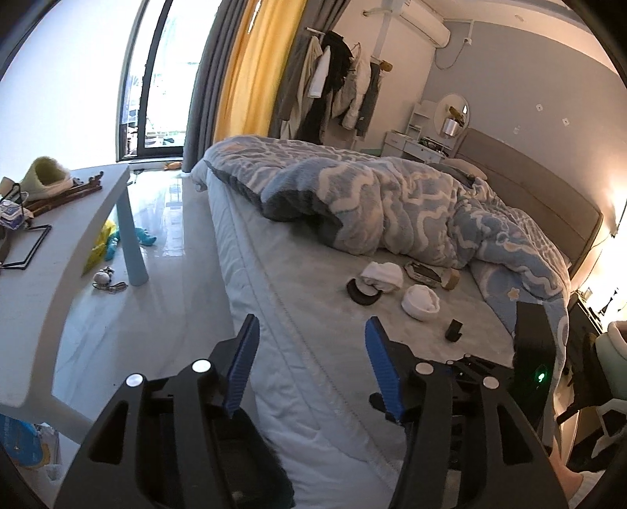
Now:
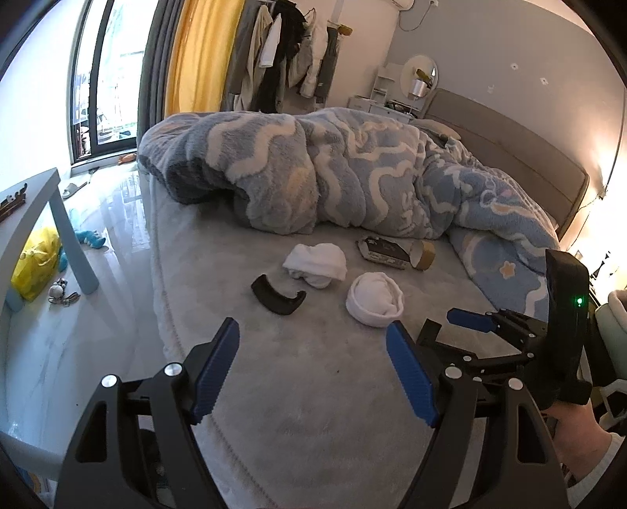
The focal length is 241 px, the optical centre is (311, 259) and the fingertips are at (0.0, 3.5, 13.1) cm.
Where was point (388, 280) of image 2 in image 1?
[429, 290]
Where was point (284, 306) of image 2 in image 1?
[366, 300]
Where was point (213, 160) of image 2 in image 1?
[323, 195]
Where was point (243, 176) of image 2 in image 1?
[343, 210]
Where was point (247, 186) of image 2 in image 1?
[344, 218]
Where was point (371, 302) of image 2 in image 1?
[420, 302]
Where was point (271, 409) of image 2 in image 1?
[358, 367]
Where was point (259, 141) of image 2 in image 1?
[354, 187]
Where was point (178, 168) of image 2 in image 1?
[288, 195]
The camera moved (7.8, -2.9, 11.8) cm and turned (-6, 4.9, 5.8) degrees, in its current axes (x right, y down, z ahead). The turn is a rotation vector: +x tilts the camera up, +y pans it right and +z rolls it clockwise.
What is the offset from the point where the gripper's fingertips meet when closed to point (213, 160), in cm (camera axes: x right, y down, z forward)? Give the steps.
In image 1: (323, 195)
Lens distortion: too large to triangulate
Estimated depth ≈ 22.1 cm
Right of the camera ≈ -10.2 cm
Down from the camera ≈ -10.3 cm
From the fingertips = (right, down, depth) − fingertips = (-10.2, -10.3, 22.1) − (0.0, 3.5, 13.1) = (-10.2, -13.8, 9.0) cm
Between the fingers? no
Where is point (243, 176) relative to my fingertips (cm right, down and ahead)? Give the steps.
In image 1: (343, 210)
Lens distortion: too large to triangulate
Estimated depth ≈ 23.4 cm
Right of the camera ≈ -7.1 cm
Down from the camera ≈ -8.6 cm
From the fingertips = (right, down, depth) − fingertips = (-7.1, -8.6, 23.4) − (0.0, 3.5, 13.1) = (-7.1, -12.1, 10.3) cm
Between the fingers? no
